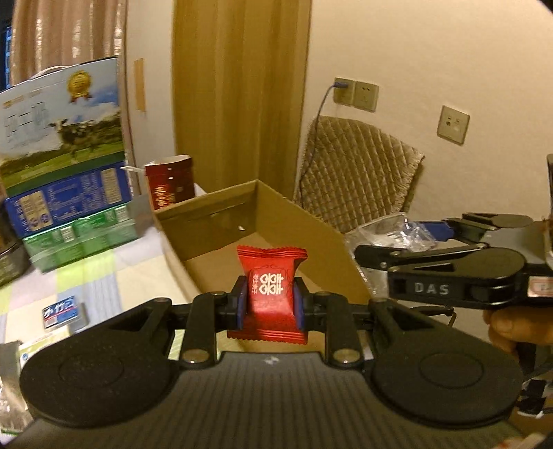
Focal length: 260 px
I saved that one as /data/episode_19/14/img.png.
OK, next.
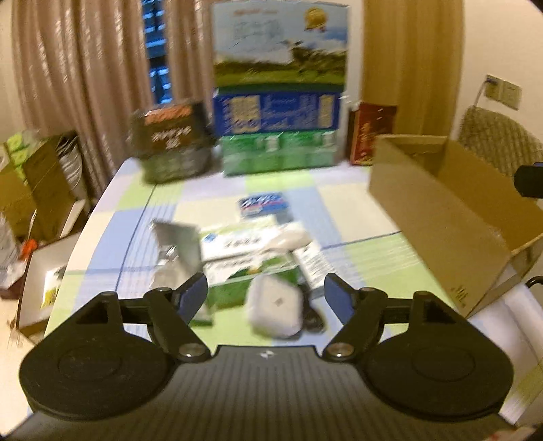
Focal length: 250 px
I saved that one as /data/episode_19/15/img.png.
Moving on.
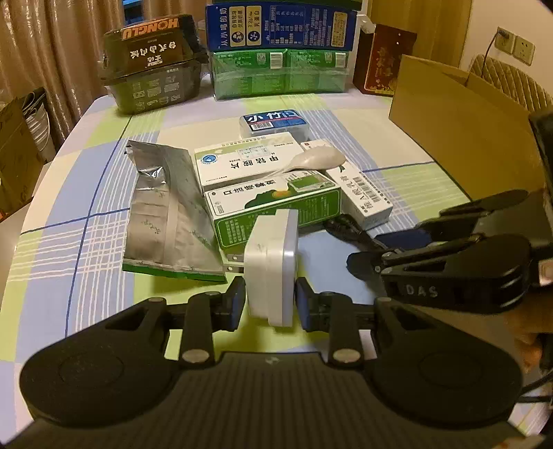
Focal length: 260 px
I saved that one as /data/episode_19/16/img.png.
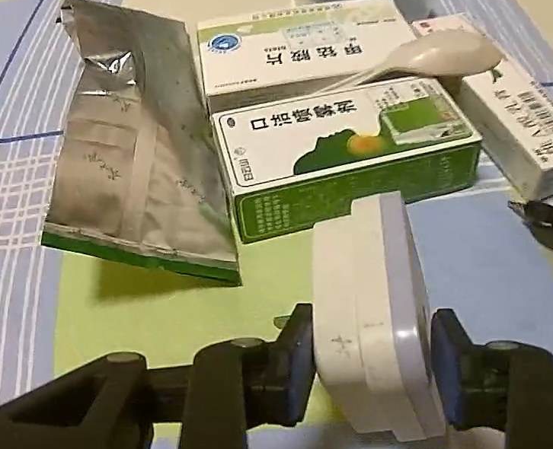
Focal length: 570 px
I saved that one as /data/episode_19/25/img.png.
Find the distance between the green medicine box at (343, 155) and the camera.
roughly 0.236 m
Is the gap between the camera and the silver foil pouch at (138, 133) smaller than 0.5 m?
yes
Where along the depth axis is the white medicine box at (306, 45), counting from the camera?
roughly 0.292 m
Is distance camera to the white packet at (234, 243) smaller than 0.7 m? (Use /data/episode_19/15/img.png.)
yes
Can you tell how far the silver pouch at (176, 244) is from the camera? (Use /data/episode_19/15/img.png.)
roughly 0.322 m
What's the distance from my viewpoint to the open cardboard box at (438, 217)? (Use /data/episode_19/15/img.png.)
roughly 0.295 m
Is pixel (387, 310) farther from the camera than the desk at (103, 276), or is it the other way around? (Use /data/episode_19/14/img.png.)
the desk at (103, 276)
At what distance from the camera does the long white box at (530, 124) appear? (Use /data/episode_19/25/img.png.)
roughly 0.247 m
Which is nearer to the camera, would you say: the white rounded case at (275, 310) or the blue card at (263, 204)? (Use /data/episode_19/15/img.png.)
the white rounded case
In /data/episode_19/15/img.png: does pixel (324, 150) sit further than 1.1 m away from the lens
no
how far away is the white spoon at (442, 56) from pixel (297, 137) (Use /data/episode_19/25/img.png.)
roughly 0.089 m
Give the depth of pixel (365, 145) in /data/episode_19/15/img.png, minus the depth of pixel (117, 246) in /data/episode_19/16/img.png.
0.335 m
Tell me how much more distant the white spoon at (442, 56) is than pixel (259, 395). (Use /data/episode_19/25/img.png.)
roughly 0.163 m
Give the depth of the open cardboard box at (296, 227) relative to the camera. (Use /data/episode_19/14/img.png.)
roughly 0.440 m
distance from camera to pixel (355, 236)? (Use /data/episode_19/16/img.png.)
roughly 0.214 m
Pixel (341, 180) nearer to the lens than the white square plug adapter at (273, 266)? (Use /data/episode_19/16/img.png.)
no
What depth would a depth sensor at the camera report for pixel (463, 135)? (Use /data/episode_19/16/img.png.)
roughly 0.258 m
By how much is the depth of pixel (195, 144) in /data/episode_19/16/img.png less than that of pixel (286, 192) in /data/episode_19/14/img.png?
0.752 m
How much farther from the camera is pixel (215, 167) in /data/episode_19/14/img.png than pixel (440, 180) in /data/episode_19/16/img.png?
0.501 m
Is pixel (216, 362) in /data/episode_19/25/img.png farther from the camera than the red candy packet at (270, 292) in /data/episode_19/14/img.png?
no
